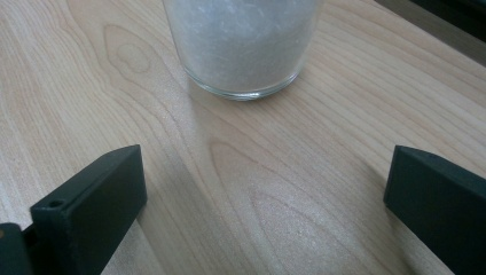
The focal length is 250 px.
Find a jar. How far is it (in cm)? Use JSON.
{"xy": [242, 38], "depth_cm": 7.1}
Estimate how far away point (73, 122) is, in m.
0.102
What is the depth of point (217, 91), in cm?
9.4
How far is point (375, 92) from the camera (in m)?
0.108
